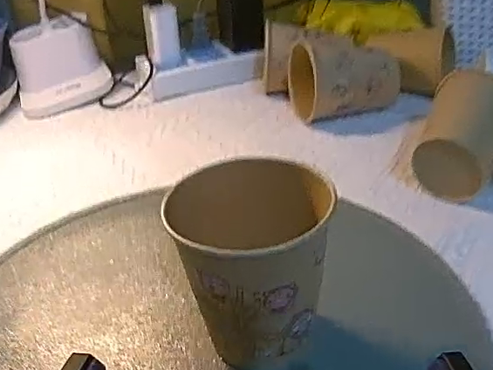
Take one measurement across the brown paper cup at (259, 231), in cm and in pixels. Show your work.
Physical size ≈ 9.1 cm
Edges: (230, 160), (305, 340)
Apparent size = √((305 − 230)² + (340 − 160)²) = 195 px
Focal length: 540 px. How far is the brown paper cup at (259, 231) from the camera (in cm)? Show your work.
Distance = focal length × physical size / apparent size = 540 × 9.1 / 195 = 25.2 cm
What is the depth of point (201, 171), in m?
0.24
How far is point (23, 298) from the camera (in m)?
0.30
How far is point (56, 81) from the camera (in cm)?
53.9
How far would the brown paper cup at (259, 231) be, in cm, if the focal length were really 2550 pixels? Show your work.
Distance = focal length × physical size / apparent size = 2550 × 9.1 / 195 = 119.0 cm
